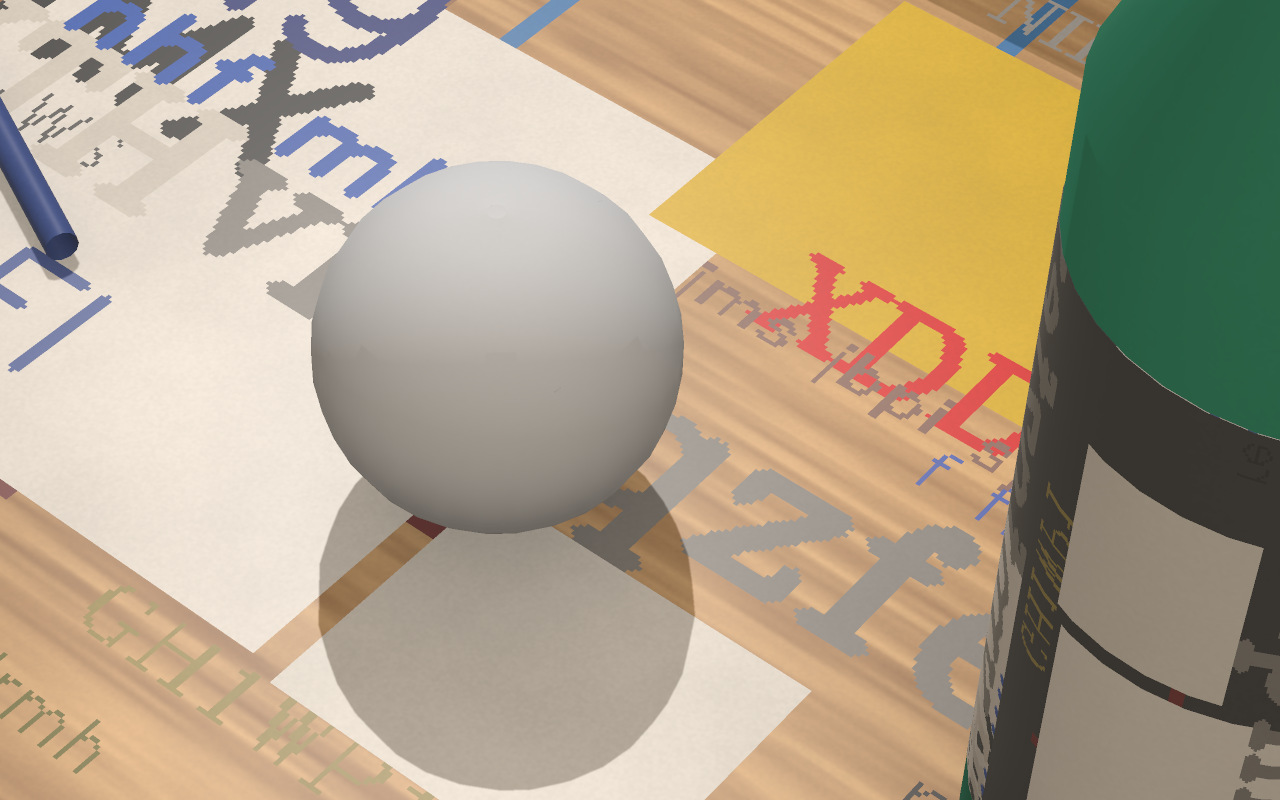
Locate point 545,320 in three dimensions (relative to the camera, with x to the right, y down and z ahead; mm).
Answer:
(-12, -11, 413)

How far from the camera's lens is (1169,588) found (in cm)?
33.7

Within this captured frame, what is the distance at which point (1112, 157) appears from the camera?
1.031 ft

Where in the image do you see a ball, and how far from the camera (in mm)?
[497, 347], 412 mm

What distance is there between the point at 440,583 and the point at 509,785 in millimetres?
37

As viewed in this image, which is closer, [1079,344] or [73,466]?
[1079,344]

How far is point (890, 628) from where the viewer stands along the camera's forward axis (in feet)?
1.441

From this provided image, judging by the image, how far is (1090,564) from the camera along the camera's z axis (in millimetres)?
346

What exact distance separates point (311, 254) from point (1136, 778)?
18.0cm

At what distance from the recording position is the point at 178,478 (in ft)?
1.492

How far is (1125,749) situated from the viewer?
359 millimetres

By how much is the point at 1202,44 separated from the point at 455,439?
0.467ft

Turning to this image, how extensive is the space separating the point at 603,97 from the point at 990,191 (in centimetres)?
6.6

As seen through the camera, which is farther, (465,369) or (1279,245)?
(465,369)

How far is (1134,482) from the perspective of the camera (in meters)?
0.332

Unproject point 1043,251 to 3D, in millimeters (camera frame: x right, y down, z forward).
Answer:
(64, -23, 493)

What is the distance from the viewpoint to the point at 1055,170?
506 millimetres
